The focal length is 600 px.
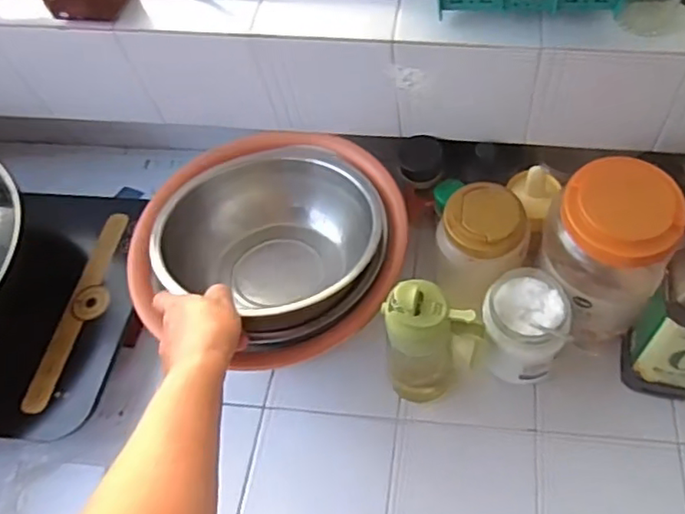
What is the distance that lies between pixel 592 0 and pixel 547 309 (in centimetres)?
31.0

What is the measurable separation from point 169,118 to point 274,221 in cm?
20.3

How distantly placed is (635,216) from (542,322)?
139mm

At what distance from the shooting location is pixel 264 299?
71.6 centimetres

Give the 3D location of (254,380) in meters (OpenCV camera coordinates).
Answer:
(-0.097, 0.139, 0.734)

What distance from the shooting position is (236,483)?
0.680 m

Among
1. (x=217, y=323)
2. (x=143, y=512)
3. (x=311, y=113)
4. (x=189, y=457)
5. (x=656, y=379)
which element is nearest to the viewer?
(x=143, y=512)

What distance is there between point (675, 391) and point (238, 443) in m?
0.474

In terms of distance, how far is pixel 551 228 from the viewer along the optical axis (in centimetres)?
61.1

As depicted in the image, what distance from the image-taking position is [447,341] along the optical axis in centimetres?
59.5

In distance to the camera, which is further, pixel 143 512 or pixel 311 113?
pixel 311 113

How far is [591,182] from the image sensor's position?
22.08 inches

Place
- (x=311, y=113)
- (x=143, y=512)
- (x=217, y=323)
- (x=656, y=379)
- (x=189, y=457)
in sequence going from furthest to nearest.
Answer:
(x=311, y=113)
(x=656, y=379)
(x=217, y=323)
(x=189, y=457)
(x=143, y=512)

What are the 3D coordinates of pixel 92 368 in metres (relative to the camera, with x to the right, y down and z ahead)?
(-0.270, 0.118, 0.725)

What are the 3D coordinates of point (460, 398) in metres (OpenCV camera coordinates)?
(0.137, 0.158, 0.686)

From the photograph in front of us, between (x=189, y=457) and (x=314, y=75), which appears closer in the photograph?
(x=189, y=457)

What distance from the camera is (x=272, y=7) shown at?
0.629 m

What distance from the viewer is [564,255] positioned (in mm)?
606

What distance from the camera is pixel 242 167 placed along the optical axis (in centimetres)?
65.9

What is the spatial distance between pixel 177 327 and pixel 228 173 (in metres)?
0.194

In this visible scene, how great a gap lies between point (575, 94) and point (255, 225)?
0.382 metres

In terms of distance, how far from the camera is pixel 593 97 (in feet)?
1.983

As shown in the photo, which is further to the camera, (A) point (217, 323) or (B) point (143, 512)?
(A) point (217, 323)
